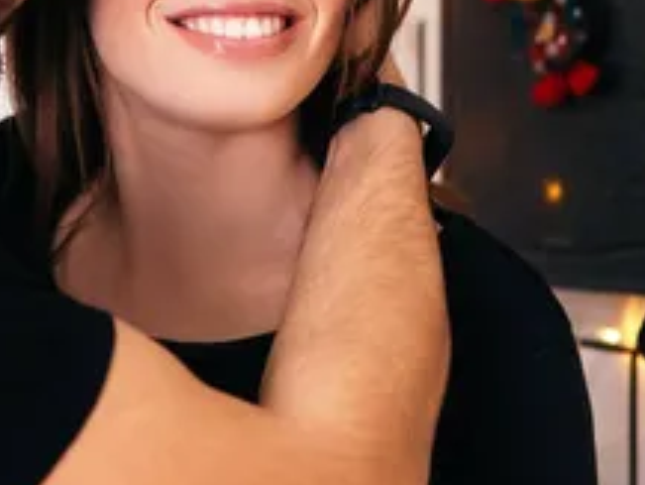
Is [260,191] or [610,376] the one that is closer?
[260,191]

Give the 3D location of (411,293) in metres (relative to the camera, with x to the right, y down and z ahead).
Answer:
(0.05, 0.03, 1.09)

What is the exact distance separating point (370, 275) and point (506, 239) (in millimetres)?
496

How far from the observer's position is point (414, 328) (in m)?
1.07

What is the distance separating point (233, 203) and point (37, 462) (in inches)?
16.1

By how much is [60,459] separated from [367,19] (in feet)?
1.47

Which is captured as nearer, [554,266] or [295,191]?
[295,191]

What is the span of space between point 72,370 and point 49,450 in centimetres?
4

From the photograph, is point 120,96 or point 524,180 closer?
point 120,96

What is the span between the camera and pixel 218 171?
1292 millimetres

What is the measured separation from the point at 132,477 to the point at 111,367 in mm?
48

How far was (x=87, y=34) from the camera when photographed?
132 cm

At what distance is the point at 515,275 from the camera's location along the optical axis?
1.25 m

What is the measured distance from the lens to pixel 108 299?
1.30 metres

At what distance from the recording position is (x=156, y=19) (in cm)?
122

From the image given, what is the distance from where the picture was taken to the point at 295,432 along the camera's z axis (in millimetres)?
972

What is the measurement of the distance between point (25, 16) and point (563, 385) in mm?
413

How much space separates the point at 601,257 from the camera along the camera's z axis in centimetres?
152

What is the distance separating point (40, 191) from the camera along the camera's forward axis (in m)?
1.35

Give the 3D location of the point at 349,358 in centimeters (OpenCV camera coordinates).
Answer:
(1, 6, 103)

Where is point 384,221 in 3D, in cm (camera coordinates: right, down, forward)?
(3, -1, 115)
